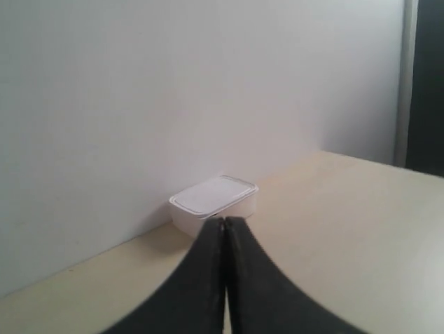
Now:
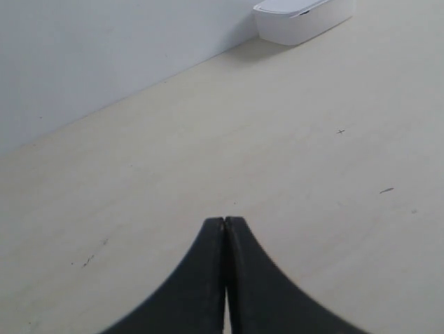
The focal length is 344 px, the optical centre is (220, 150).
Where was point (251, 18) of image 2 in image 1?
[166, 206]
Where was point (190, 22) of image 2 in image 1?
[107, 212]
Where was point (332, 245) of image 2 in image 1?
out of view
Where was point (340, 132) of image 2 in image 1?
out of view
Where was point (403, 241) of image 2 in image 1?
out of view
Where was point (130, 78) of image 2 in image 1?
[32, 268]
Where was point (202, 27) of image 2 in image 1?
[119, 215]
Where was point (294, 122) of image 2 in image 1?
out of view
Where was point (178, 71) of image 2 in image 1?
[88, 258]
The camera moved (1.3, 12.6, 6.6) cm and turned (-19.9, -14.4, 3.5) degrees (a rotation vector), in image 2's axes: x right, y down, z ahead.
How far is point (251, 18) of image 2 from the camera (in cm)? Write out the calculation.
Same point in image 1: (166, 206)
Lens distortion: small
Corrected for the turn = (166, 206) rotated by (19.9, 14.4, -3.5) degrees = (254, 85)
Shift in y = 85 - 18 = 67 px
Pixels from centre = 85 - 150 = -65 px
Depth = (focal length × move down - pixels from centre × move ahead) / shift = (344 × 12.6 - (-65) × 6.6) / 67 = (4334.4 - (-429)) / 67 = 4763.4 / 67 = 71.1 cm
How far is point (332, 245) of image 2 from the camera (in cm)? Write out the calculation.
Same point in image 1: out of view, so can't triangulate
Estimated depth ≈ 29.8 cm
